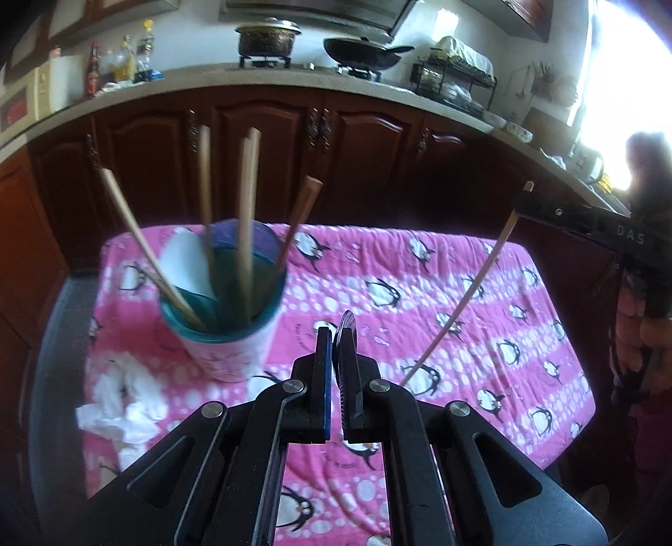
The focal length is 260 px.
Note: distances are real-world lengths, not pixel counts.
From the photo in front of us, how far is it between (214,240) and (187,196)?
0.729m

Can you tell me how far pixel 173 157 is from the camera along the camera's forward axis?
0.678m

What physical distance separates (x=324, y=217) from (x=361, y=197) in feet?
0.560

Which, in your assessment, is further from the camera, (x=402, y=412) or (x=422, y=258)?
(x=422, y=258)

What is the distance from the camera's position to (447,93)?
102.5 centimetres

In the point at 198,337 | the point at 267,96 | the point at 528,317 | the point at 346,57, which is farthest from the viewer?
the point at 346,57

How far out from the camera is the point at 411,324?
1.187 ft

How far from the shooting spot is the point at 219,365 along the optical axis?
0.700ft

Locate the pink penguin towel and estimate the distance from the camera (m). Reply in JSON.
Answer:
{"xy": [419, 268], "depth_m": 0.426}

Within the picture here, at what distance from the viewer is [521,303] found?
432mm

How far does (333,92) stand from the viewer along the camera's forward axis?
68.0 cm

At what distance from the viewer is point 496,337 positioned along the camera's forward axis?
0.364m

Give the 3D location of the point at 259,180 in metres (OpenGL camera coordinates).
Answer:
(-0.257, 0.334, -0.849)

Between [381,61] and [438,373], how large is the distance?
1.059m

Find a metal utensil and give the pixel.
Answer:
(346, 325)

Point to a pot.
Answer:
[267,39]

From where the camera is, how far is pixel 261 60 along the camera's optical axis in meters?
0.729

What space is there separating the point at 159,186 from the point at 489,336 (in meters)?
1.030

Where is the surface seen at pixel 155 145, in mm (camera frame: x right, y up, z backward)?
(-577, 421, -618)

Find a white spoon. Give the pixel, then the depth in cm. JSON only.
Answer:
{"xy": [187, 265], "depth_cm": 22.3}

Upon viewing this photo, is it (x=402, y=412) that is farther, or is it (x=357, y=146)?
(x=357, y=146)
